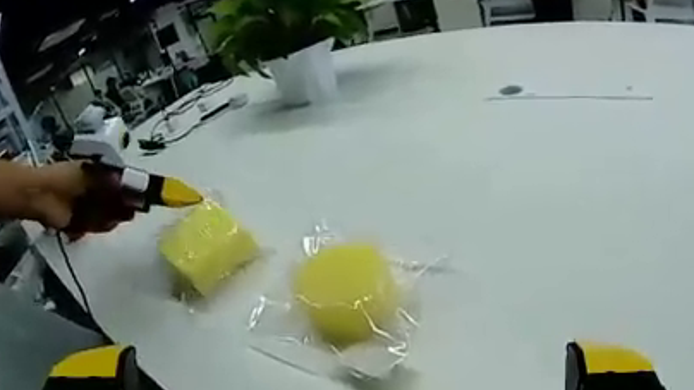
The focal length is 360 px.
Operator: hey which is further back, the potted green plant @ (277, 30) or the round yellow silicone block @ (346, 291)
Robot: The potted green plant.
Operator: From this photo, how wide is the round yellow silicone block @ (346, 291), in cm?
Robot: 7 cm.
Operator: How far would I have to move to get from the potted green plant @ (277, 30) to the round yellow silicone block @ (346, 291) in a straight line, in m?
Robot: 0.62 m.
